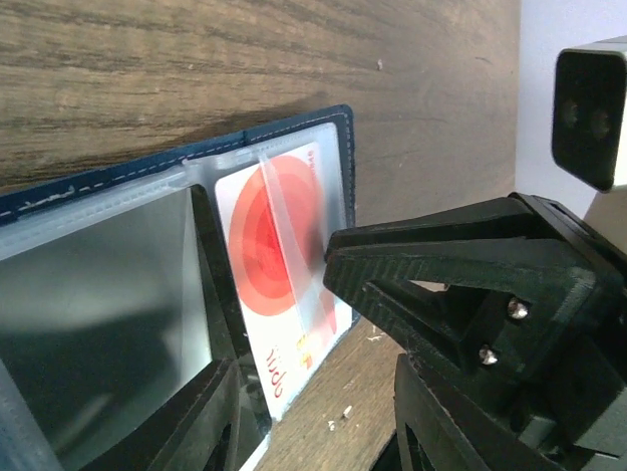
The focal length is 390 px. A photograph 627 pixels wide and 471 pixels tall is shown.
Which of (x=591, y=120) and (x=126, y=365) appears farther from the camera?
(x=591, y=120)

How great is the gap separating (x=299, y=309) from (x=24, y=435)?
8.6 cm

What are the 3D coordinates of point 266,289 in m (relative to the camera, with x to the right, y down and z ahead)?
(-0.015, 0.018, 0.128)

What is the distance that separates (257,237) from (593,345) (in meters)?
0.11

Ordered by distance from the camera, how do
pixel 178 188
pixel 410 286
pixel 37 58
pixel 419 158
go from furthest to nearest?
1. pixel 419 158
2. pixel 410 286
3. pixel 178 188
4. pixel 37 58

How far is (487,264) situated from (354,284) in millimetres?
45

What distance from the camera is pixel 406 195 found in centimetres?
24.6

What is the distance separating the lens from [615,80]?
0.376 feet

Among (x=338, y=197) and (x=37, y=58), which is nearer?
(x=37, y=58)

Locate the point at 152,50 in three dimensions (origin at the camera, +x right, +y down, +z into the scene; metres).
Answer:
(-0.042, -0.048, 0.102)

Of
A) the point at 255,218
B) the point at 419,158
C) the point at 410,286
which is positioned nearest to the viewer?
the point at 255,218

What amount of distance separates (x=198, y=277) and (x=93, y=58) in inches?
2.32

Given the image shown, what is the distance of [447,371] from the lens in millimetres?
139

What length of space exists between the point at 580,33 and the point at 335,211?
58.0 centimetres

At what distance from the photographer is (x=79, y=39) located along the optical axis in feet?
0.29

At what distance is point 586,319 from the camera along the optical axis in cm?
11.9

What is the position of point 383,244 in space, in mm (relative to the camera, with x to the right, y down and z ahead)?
(27, 3, 149)

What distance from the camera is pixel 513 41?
1.611ft

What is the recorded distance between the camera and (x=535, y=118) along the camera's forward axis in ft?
1.89

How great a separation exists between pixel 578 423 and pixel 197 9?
0.17m

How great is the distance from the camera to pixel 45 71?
0.270 ft

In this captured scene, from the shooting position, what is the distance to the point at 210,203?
108mm
